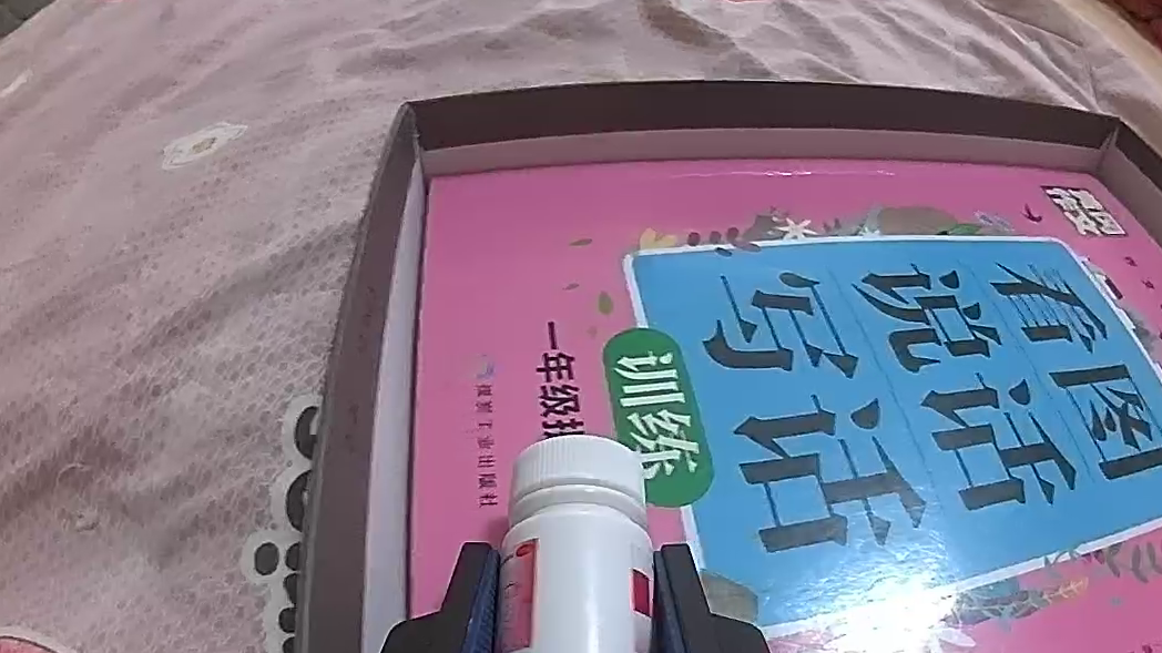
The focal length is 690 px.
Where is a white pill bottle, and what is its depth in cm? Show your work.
Pixel: (578, 555)
Edges: (501, 578), (652, 578)
Size in pixels = 652 - 501 = 151 px
True size ≈ 2.4 cm
Depth = focal length * true size / size in pixels = 690 * 2.4 / 151 = 11.0 cm
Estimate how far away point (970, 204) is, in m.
0.22
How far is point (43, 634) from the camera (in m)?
0.12
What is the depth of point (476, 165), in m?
0.22
